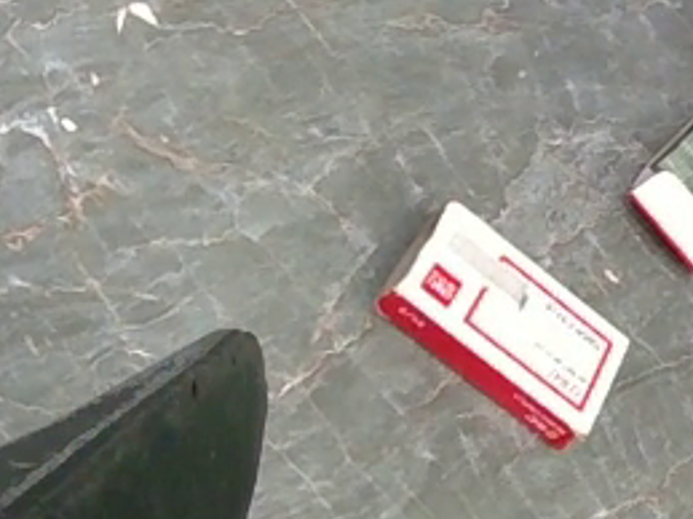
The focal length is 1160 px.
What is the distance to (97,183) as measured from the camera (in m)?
0.307

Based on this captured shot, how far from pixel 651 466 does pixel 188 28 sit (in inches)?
7.23

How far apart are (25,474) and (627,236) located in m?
0.294

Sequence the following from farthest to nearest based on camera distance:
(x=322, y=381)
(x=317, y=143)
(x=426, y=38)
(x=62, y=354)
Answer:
(x=426, y=38), (x=317, y=143), (x=322, y=381), (x=62, y=354)

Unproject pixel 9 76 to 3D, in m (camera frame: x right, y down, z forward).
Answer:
(-0.081, -0.046, 0.309)

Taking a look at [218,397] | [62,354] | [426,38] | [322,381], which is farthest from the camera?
[426,38]

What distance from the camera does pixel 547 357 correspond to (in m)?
0.321

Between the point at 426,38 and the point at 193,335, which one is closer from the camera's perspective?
the point at 193,335

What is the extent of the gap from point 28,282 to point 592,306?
161 mm

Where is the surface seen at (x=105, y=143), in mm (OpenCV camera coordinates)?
(-59, -30, 312)

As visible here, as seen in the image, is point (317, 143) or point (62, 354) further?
point (317, 143)

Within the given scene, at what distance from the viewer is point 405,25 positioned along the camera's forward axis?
36.9 centimetres

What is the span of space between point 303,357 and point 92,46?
0.098 m

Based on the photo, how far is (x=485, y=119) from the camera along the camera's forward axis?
367 mm

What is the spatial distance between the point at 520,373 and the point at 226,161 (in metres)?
0.097

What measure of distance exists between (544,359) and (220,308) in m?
0.087

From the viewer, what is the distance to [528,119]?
375 millimetres

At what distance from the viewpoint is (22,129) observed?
30.5 centimetres

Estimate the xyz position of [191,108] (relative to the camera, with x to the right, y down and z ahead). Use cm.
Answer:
(-4.0, -4.1, 32.7)

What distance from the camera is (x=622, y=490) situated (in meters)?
0.331

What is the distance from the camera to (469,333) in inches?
12.34

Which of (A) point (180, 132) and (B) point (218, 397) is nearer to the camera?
(B) point (218, 397)

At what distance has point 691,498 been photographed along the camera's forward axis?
0.339 metres
